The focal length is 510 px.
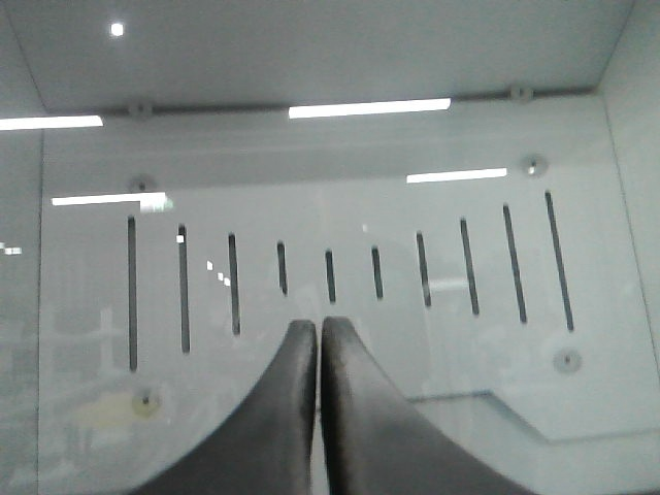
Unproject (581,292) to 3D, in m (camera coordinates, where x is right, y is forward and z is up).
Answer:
(0.751, 1.462, -0.192)

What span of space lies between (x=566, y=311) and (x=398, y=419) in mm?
1377

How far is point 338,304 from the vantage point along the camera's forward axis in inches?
54.63

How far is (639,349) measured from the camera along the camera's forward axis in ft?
5.39

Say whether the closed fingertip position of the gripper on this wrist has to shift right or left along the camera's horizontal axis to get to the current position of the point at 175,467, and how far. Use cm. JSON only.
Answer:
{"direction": "left", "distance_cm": 1.8}

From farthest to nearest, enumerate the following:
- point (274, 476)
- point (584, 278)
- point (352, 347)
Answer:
1. point (584, 278)
2. point (352, 347)
3. point (274, 476)

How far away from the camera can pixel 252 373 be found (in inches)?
61.48

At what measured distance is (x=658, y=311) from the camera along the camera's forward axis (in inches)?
65.74

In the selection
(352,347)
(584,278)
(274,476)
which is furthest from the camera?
(584,278)

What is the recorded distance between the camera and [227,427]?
0.07 meters

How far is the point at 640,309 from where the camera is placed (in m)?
1.69

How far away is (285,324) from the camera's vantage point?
159.7 centimetres

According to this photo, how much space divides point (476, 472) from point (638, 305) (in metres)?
1.94

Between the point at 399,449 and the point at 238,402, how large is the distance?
1.59 metres

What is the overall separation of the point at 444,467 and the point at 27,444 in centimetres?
159.8

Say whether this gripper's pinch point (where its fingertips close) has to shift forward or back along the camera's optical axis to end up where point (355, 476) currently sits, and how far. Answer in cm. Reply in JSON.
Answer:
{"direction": "back", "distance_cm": 5.9}

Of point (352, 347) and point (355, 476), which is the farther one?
point (352, 347)

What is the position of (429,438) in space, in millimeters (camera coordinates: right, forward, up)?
(15, 71, -30)

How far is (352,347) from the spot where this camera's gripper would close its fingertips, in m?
0.02

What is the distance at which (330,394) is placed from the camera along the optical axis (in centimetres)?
9.5

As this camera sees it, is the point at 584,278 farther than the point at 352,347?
Yes

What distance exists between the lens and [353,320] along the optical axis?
161.9cm

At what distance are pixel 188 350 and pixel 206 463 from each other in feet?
4.00

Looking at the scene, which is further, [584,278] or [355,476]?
[584,278]

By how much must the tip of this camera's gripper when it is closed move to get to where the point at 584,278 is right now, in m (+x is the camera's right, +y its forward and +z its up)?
(0.784, 1.389, -0.129)

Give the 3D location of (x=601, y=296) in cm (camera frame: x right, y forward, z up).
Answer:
(85.9, 155.1, -21.6)
